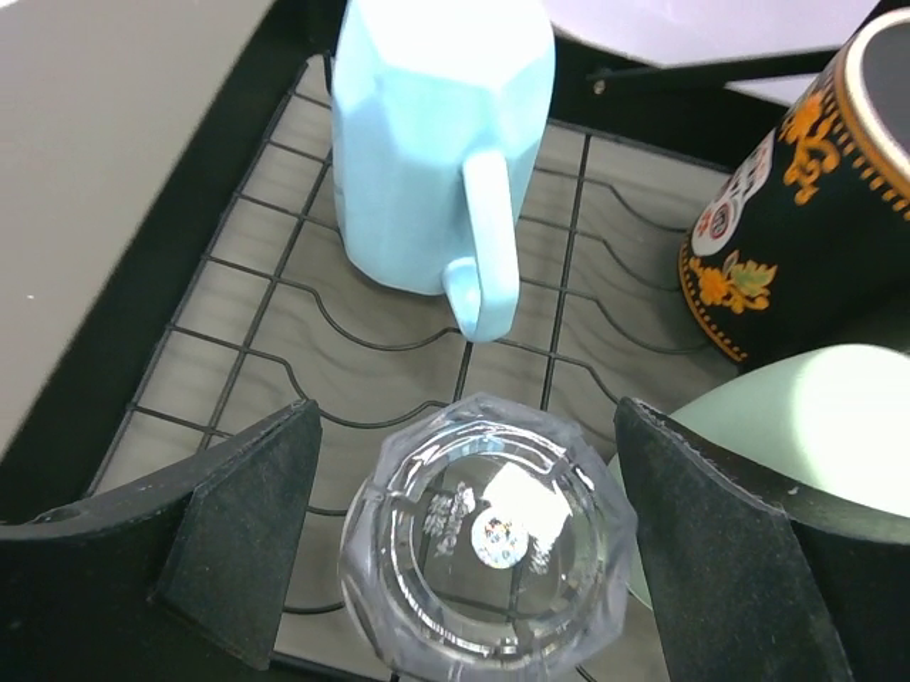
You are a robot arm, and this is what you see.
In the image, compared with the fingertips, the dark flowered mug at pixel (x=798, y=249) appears higher.
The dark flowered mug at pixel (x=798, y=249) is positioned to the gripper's right.
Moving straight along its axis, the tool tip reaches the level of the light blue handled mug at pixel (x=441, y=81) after 7.8cm.
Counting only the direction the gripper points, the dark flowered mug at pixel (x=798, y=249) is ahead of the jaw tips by 7.2cm.
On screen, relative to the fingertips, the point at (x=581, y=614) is lower.
